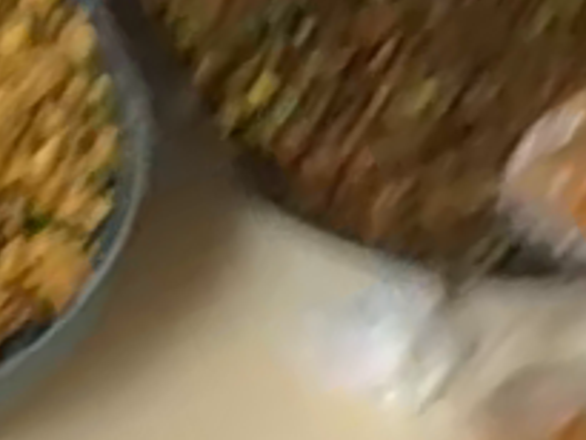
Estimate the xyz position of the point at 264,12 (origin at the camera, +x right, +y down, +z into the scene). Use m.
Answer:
(-0.013, -0.093, 0.749)

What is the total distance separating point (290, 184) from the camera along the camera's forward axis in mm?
734

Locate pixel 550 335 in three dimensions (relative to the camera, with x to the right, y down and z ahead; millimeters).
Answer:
(115, 52, 765)

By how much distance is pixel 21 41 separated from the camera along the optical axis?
76.4 centimetres

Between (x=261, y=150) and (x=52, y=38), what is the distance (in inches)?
4.52

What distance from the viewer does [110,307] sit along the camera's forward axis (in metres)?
0.734

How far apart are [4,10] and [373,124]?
0.584ft

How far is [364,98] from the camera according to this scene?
0.773 m

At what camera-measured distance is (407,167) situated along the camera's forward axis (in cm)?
73.5

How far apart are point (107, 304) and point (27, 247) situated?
0.202 feet

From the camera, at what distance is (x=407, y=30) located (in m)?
0.800

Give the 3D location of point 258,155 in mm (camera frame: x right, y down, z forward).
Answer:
(-15, -29, 745)

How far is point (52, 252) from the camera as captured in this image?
0.776 m

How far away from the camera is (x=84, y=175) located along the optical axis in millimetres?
774

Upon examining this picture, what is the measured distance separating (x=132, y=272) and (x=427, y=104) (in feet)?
0.560

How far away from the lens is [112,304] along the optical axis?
733 millimetres
